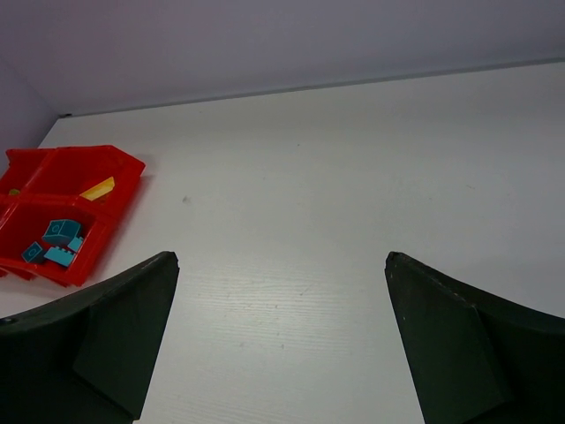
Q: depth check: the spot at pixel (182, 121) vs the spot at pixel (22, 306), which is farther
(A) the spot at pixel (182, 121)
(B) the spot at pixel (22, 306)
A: (A)
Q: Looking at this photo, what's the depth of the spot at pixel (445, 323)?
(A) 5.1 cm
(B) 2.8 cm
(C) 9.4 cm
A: (C)
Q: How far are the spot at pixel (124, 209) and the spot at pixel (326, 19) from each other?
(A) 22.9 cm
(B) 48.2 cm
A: (B)
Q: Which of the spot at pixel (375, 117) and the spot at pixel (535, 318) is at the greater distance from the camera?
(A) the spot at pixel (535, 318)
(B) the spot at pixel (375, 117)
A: (B)
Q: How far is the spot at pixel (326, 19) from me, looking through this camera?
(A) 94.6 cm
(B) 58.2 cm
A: (B)
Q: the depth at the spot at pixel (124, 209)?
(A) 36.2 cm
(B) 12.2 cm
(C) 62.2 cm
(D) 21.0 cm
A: (C)
